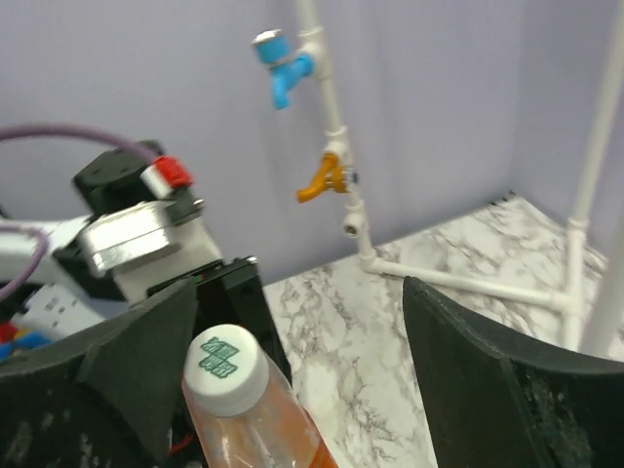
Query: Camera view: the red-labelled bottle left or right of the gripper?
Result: Left
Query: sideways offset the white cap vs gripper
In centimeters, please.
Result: 2.8 centimetres to the left
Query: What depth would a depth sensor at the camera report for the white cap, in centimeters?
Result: 14.6 centimetres
